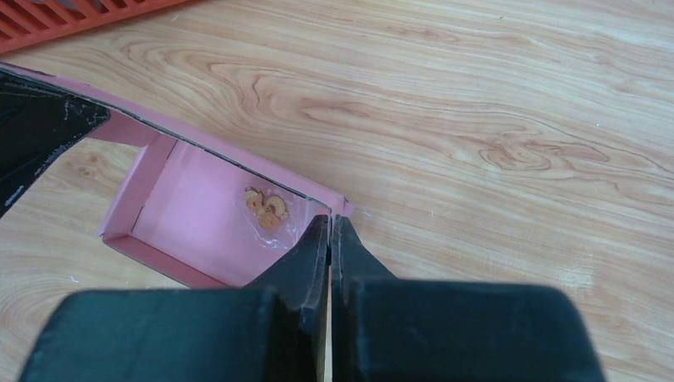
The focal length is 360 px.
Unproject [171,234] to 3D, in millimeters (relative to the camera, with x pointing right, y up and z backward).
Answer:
(-112, -29, -239)

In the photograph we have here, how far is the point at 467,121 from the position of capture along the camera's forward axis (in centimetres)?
24.8

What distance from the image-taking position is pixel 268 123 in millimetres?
256

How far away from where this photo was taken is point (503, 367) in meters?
0.030

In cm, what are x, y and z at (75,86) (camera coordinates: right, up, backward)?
(-10.7, 4.3, -14.3)

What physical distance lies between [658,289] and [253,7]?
33.5 cm

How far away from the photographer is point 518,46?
0.261 metres

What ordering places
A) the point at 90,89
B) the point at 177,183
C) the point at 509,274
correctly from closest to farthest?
the point at 90,89, the point at 509,274, the point at 177,183

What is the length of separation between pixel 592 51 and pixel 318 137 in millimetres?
205

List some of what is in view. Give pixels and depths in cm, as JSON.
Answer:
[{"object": "box", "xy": [195, 216], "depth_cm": 24.0}]

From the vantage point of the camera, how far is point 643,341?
0.208 m

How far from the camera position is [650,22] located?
26.0 cm

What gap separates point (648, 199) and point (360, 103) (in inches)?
7.63

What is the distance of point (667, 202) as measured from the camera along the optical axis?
0.746 ft

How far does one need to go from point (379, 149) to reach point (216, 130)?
0.118 metres

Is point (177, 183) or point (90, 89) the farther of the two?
point (177, 183)

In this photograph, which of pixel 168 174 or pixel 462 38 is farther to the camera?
pixel 462 38

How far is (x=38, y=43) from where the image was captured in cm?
28.6
